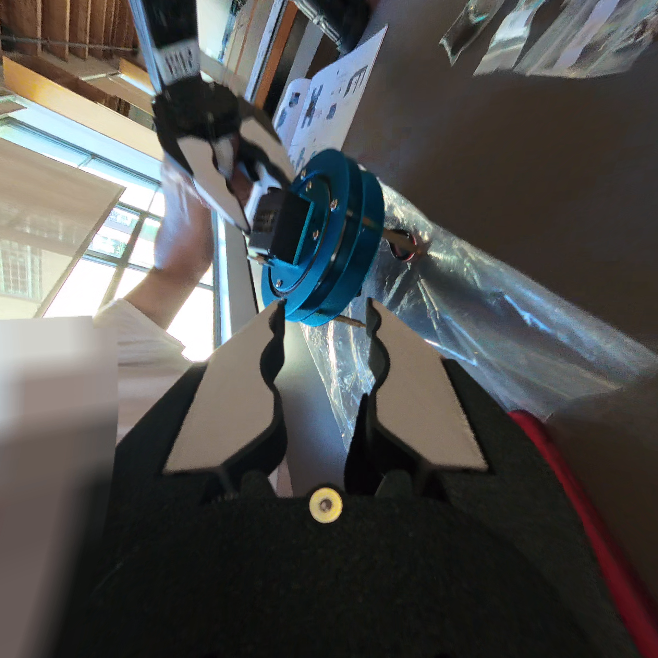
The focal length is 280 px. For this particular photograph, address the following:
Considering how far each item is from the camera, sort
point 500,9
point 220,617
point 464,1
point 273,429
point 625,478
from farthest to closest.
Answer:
point 464,1 → point 500,9 → point 625,478 → point 273,429 → point 220,617

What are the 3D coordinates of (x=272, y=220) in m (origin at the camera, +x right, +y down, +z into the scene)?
(-0.036, -0.070, 0.176)

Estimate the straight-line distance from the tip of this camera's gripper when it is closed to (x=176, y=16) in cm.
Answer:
25.1

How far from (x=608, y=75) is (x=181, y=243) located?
44.6 centimetres

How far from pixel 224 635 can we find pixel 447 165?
241mm

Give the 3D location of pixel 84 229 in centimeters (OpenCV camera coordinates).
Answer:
(-206.2, -84.1, 232.5)

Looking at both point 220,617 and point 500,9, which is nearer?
point 220,617

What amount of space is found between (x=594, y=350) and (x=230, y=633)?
14.4cm

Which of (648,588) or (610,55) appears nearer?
(648,588)

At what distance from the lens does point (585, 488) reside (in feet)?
0.343

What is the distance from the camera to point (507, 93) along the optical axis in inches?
6.54

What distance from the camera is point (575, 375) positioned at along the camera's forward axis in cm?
11.4

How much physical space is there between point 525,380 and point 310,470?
0.641ft

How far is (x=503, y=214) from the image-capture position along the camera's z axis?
15.3 centimetres

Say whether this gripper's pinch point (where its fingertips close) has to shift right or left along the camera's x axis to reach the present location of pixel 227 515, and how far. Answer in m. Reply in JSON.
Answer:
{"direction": "left", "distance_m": 0.018}

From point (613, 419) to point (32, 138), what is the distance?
5471 mm

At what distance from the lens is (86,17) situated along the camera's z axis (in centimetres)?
439.8

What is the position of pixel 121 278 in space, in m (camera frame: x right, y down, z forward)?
(-1.870, -0.456, 2.488)

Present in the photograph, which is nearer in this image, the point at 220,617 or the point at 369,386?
the point at 220,617

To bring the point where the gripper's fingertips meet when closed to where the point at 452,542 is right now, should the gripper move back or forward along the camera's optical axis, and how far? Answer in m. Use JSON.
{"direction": "back", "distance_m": 0.106}

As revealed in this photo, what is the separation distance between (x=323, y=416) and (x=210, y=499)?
7.89 inches

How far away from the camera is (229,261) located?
3071mm

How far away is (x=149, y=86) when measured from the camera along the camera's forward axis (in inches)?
191.70

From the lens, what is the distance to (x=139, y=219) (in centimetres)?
325.2

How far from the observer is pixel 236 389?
0.081m

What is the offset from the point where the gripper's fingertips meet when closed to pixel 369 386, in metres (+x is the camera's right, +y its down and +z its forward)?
(0.031, 0.059, 0.058)

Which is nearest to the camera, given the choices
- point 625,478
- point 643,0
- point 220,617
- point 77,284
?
point 220,617
